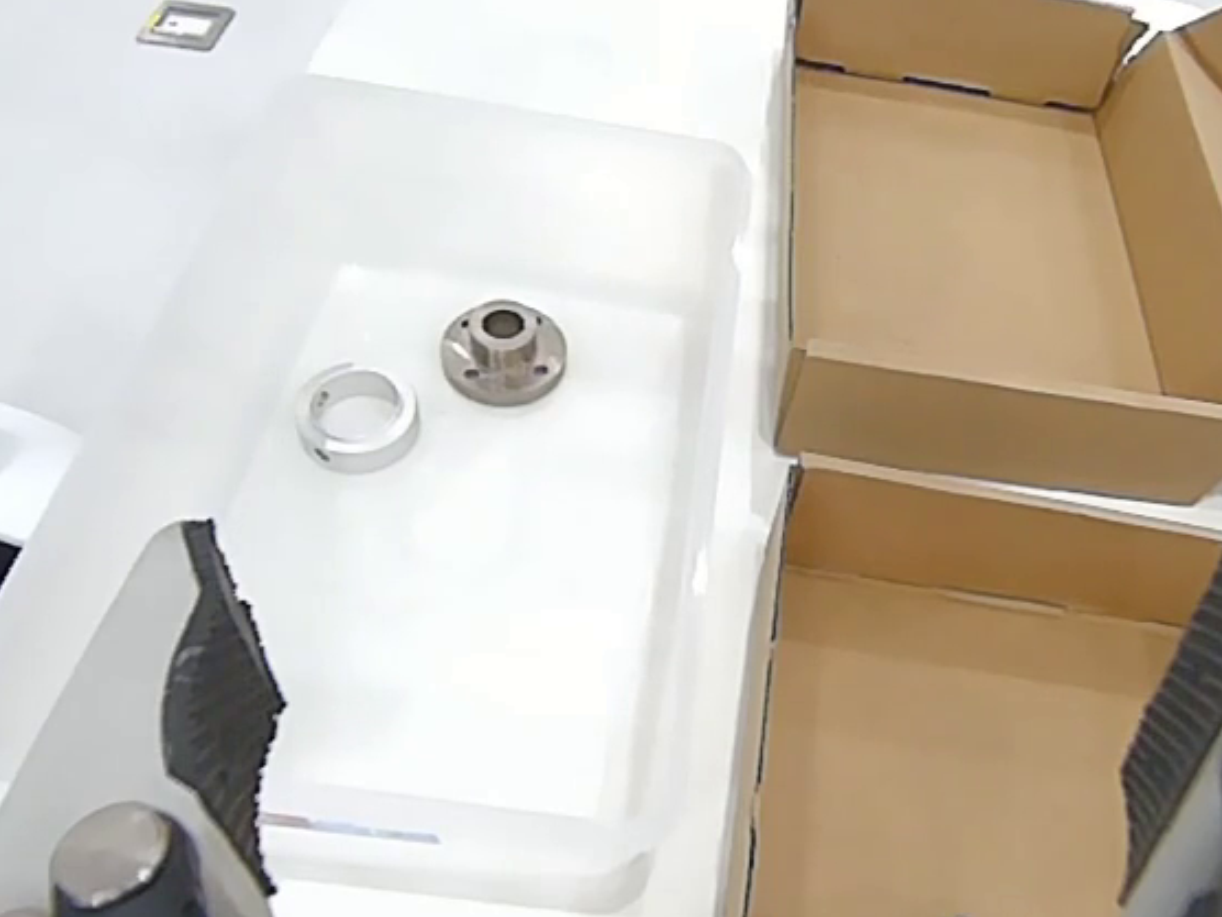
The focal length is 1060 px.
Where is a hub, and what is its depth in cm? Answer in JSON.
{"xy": [508, 350], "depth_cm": 46.2}
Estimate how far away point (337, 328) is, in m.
0.480
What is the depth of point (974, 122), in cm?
64.9
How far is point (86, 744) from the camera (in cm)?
9.1
